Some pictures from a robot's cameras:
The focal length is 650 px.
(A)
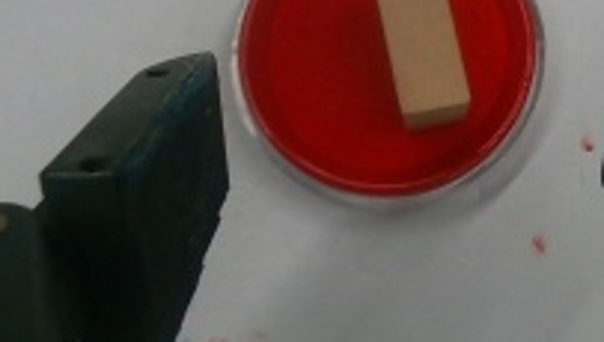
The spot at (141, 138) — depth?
82 mm.
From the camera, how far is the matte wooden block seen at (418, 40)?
136 mm.
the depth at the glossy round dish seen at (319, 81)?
165 mm.
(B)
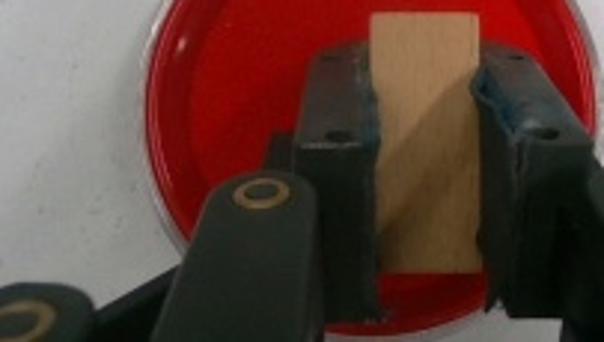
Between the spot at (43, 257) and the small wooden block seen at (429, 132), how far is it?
78 mm.
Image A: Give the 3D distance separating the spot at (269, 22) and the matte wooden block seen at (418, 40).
48 mm.
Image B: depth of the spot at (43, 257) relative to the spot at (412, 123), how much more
33 mm.
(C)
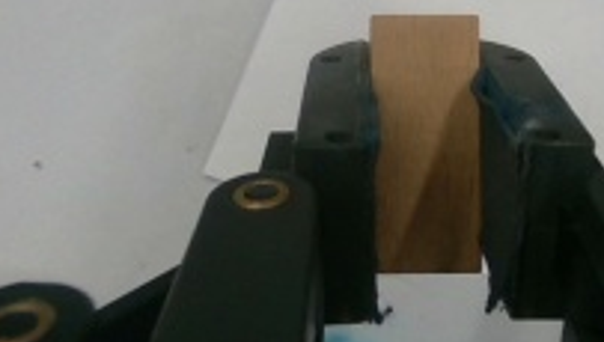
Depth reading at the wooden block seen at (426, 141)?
97 mm.
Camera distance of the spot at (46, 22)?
202 mm.
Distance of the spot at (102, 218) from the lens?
187 mm.
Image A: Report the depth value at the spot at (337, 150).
161 mm.
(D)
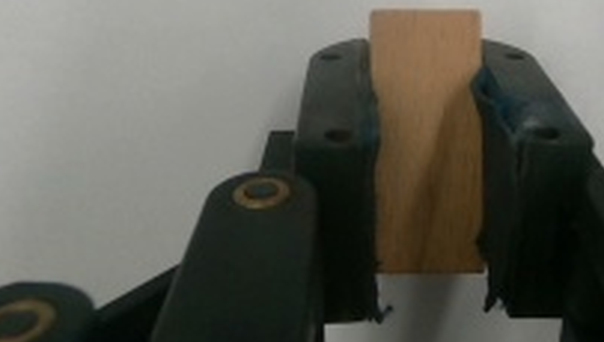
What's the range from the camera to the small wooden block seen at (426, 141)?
95 mm.
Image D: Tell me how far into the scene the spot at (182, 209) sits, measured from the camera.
110 mm.
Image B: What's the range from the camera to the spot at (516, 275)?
82 mm.
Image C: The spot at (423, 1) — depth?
184 mm.
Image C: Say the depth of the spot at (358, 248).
83 mm.
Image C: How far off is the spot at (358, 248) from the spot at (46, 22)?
155 mm.
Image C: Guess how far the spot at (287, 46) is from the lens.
188 mm.
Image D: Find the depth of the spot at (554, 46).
105 mm.
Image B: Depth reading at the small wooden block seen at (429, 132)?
95 mm.
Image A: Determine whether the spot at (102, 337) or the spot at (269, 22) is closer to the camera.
The spot at (102, 337).
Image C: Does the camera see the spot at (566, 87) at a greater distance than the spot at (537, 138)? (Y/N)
Y.
